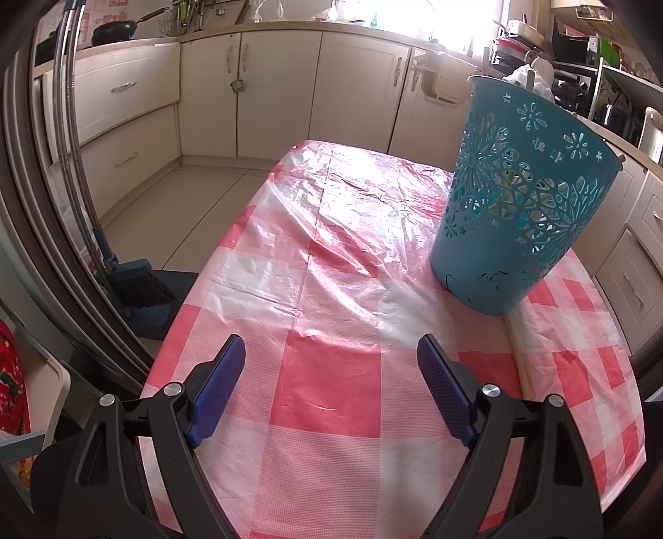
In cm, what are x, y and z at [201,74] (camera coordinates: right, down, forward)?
(-61.6, -93.8, 83.5)

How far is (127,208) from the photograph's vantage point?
2.942ft

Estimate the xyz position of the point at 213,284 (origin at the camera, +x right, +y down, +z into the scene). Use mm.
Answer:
(-77, 10, 156)

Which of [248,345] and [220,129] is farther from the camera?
[220,129]

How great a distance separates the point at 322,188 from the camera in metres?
0.269

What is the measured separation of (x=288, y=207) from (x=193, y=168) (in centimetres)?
130.8

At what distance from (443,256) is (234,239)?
0.540 ft

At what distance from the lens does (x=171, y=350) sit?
0.381 ft

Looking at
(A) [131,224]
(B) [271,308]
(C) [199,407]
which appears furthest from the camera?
(A) [131,224]

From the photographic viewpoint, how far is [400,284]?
0.184m

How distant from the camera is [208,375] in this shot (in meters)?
0.075

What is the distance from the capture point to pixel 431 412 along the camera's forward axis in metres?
0.116

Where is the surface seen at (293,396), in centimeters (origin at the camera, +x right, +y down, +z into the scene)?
(-1.8, 6.3, 11.4)

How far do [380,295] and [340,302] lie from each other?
30 millimetres

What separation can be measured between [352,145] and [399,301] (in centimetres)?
106.8

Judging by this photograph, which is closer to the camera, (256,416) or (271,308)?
(256,416)

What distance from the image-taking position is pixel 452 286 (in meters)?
0.183

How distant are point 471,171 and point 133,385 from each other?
0.569 m

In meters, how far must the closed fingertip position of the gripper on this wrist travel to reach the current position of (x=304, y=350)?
0.017

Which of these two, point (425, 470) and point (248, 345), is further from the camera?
point (248, 345)

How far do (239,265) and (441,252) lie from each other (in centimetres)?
15.4

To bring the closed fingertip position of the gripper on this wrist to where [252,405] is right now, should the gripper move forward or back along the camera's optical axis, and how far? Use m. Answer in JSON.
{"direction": "back", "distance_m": 0.024}

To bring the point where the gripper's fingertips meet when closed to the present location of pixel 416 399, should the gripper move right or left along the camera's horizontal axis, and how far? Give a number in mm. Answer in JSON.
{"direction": "right", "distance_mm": 48}

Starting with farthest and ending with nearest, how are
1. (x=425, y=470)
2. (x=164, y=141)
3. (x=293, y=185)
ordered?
1. (x=164, y=141)
2. (x=293, y=185)
3. (x=425, y=470)

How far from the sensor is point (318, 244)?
0.202m

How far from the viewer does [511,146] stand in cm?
10.3

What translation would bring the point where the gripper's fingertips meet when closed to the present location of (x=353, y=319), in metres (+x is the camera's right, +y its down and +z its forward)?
(0.015, -0.004, 0.025)
